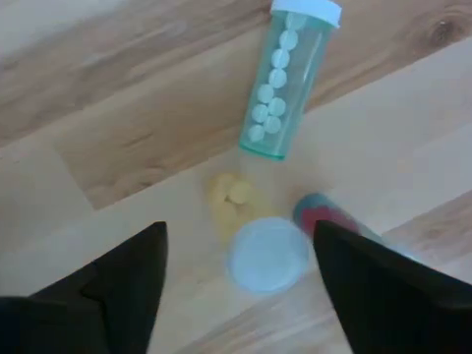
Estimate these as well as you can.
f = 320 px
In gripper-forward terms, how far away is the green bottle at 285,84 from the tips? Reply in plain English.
Measured along the approach axis, the fingertips are short of the green bottle at 285,84 by 4.2cm.

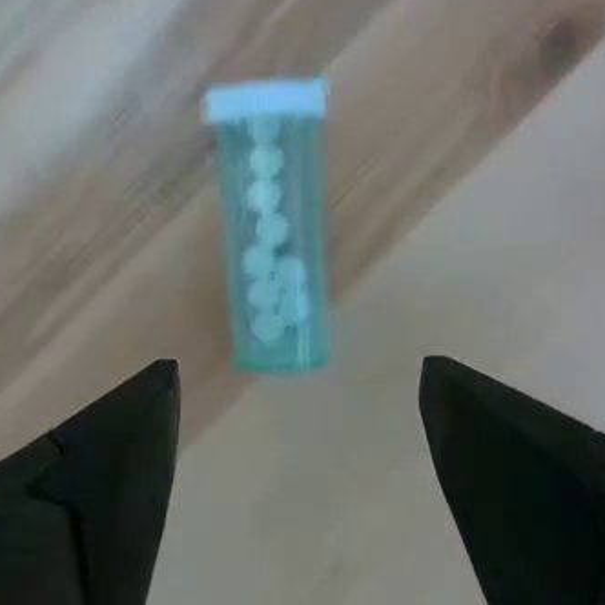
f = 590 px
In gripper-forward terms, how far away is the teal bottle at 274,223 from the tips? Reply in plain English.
Measured along the approach axis, the fingertips are short of the teal bottle at 274,223 by 3.1cm.

